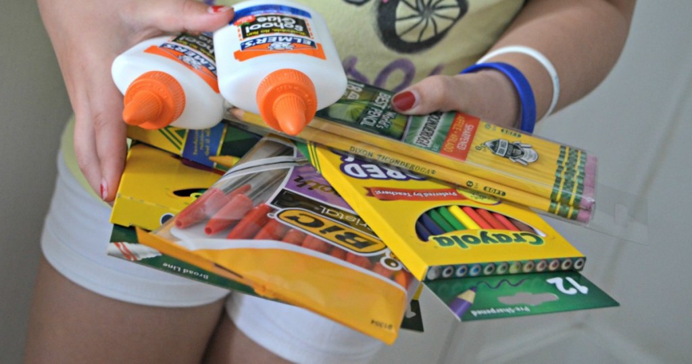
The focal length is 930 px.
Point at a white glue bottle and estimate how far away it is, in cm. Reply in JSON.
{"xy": [170, 83], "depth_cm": 43.7}
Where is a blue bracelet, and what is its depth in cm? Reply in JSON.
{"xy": [519, 88], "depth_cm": 52.0}
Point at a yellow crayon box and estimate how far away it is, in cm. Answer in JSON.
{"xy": [199, 143], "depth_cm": 46.9}
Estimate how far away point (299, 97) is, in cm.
42.8
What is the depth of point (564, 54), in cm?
56.6
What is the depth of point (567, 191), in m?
0.461
